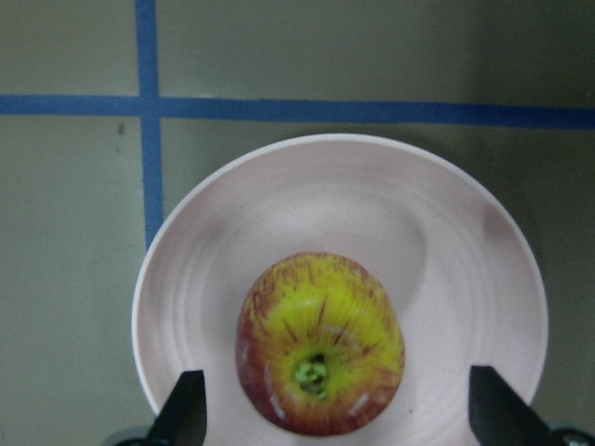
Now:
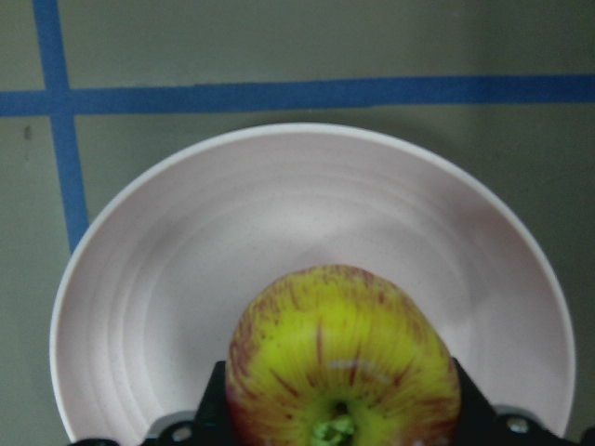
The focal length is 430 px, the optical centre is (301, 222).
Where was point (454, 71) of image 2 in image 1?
[462, 99]
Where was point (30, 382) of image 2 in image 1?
[98, 337]
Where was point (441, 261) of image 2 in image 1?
[446, 247]
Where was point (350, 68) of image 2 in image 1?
[382, 92]
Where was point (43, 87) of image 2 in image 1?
[137, 94]
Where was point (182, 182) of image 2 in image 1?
[250, 174]
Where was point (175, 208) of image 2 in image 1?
[240, 194]
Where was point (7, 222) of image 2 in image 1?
[95, 201]
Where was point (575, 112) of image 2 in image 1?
[554, 136]
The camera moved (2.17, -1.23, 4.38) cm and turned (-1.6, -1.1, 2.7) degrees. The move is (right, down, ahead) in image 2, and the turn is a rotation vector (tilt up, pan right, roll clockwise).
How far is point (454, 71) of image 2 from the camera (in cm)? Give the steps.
Same point in image 1: (462, 99)
Lens distortion: small
With the camera's turn undone = (462, 99) rotated by (1.6, 1.1, -2.7) degrees = (467, 77)
Parallax in x = 467 - 454 = 13 px
Pixels from centre = 467 - 301 = 166 px
Depth = (focal length · move right - pixels from centre · move ahead) / parallax = (430 · 2.17 - 166 · 4.38) / 13 = (933.1 - 727.08) / 13 = 206.02 / 13 = 15.8 cm
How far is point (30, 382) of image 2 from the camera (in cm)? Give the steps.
Same point in image 1: (98, 337)
Lens distortion: small
With the camera's turn undone = (98, 337) rotated by (1.6, 1.1, -2.7) degrees = (115, 332)
Parallax in x = 115 - 30 = 85 px
Pixels from centre = 115 - 301 = -186 px
Depth = (focal length · move right - pixels from centre · move ahead) / parallax = (430 · 2.17 - (-186) · 4.38) / 85 = (933.1 - (-814.68)) / 85 = 1747.78 / 85 = 20.6 cm
